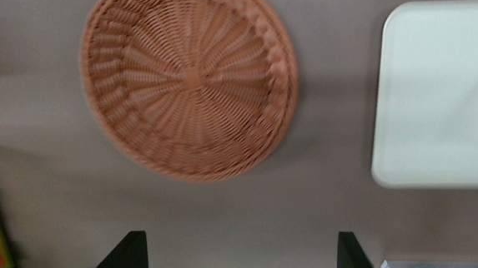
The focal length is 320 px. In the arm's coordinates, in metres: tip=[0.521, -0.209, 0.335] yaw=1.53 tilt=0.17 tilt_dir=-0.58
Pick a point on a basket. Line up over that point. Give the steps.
Basket: pixel (191, 69)
Spot straight below the gripper: (277, 105)
Gap right in the picture ~ -0.127 m
Gap up in the picture ~ 0.043 m
Picture right, in the arm's axes = (cos(yaw), sin(yaw)) = (cos(1.53), sin(1.53)) = (0.041, 0.999)
Picture up, in the arm's axes = (-sin(yaw), cos(yaw)) = (-0.999, 0.041)
Move = gap right * picture right + gap up * picture up = -0.127 * (0.041, 0.999) + 0.043 * (-0.999, 0.041) = (-0.048, -0.125) m
Target = tip + move = (0.521, -0.209) + (-0.048, -0.125) = (0.473, -0.334) m
Distance to move = sqrt((-0.048)**2 + (-0.125)**2) = 0.134 m
Already lined up (within 0.02 m)? 0.134 >= 0.02, so no
